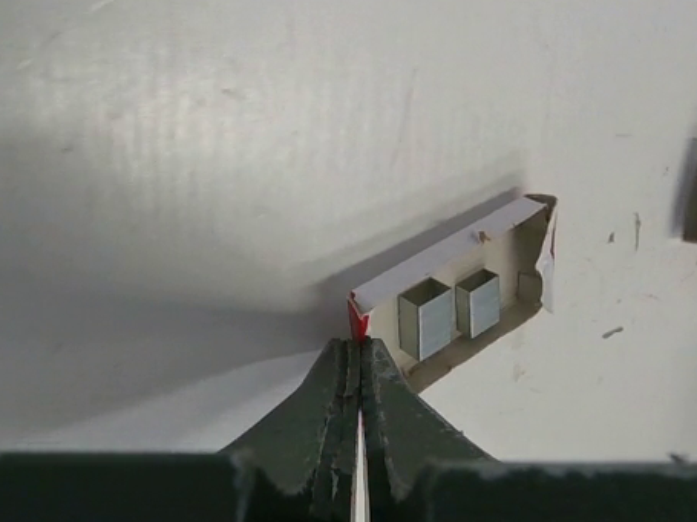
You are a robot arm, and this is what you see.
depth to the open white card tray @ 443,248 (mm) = 159
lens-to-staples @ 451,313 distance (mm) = 162
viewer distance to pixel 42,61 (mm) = 104
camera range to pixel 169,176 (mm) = 121
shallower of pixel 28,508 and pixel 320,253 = pixel 28,508
